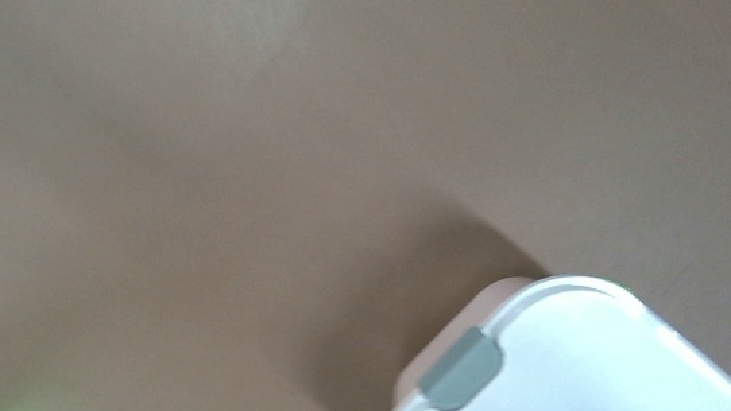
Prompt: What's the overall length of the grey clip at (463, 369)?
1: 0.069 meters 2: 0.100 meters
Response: 1

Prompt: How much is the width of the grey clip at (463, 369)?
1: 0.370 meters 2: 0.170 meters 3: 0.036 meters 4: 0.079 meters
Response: 3

